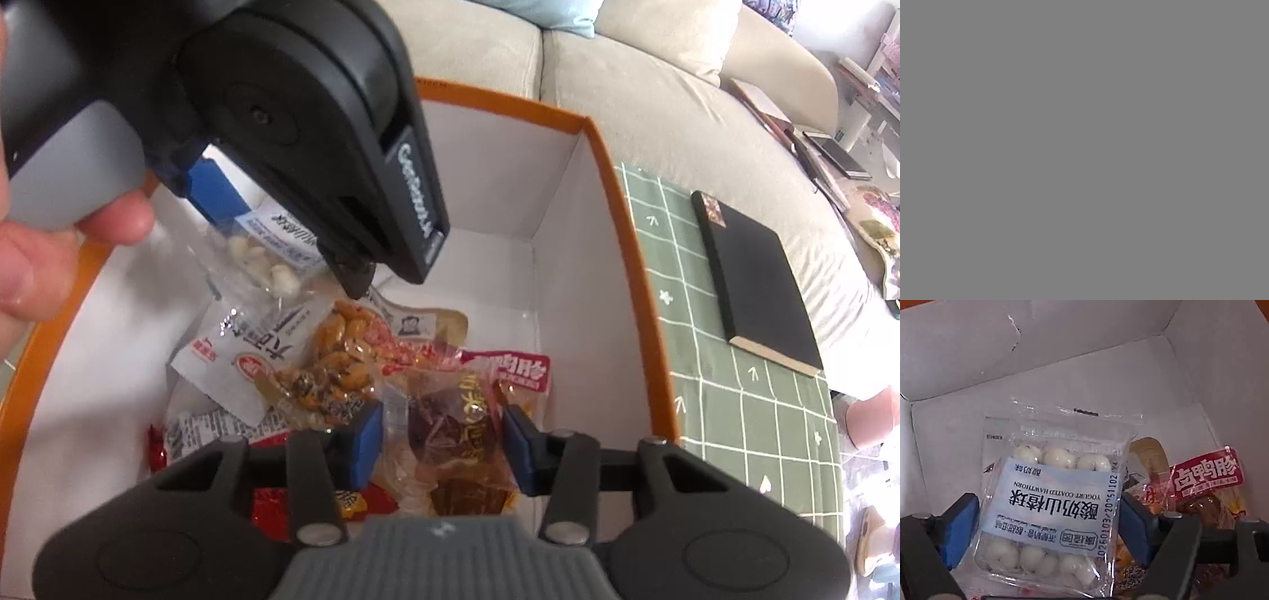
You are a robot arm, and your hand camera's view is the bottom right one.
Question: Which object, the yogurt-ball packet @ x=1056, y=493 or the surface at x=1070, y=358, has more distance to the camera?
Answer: My answer is the surface at x=1070, y=358.

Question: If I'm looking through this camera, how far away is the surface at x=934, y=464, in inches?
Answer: Looks like 8.9 inches.

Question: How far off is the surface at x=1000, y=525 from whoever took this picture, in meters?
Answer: 0.137 meters.

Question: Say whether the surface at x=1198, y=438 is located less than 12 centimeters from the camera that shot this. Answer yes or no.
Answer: No

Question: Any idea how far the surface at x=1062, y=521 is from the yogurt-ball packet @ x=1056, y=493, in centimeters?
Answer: I get 1.2 centimeters.

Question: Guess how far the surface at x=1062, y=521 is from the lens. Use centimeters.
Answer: It's roughly 13.9 centimeters from the lens.

